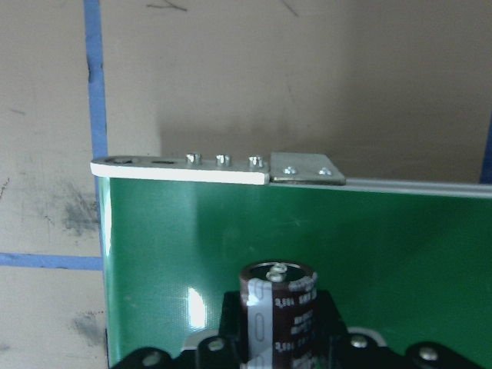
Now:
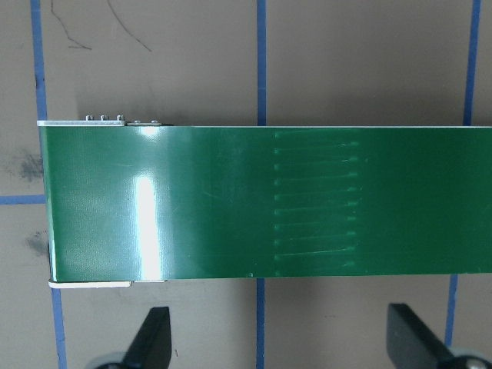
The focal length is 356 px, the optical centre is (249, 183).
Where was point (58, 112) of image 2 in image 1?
[126, 124]
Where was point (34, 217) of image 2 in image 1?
[86, 289]
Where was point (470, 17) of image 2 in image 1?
out of view
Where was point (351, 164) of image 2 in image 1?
out of view
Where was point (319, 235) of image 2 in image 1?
out of view
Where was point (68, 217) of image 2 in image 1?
[145, 342]
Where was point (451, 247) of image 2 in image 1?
out of view
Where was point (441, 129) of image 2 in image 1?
out of view
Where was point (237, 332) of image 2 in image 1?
out of view
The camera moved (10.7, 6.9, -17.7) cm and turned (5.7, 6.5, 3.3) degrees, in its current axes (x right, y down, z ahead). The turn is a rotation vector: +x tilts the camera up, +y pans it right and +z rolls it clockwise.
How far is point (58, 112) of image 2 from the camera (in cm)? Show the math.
Same point in image 1: (126, 124)
Lens distortion: small
With the camera's turn undone = (126, 124) rotated by (-5.7, -6.5, -3.3) degrees = (78, 167)
Parallax in y = 167 − 112 = 55 px
Pixels from centre = 167 − 183 = -16 px
Depth = (focal length × move down − pixels from centre × move ahead) ÷ parallax = (356 × 6.9 − (-16) × (-17.7)) ÷ 55 = (2456.4 − 283.2) ÷ 55 = 2173.2 ÷ 55 = 39.5 cm
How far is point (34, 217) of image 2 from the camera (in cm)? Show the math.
Same point in image 1: (86, 289)
Lens distortion: small
With the camera's turn undone = (86, 289) rotated by (-5.7, -6.5, -3.3) degrees = (35, 349)
Parallax in y = 349 − 217 = 132 px
Pixels from centre = 349 − 183 = 166 px
Depth = (focal length × move down − pixels from centre × move ahead) ÷ parallax = (356 × 6.9 − 166 × (-17.7)) ÷ 132 = (2456.4 − (-2938.2)) ÷ 132 = 5394.6 ÷ 132 = 40.9 cm
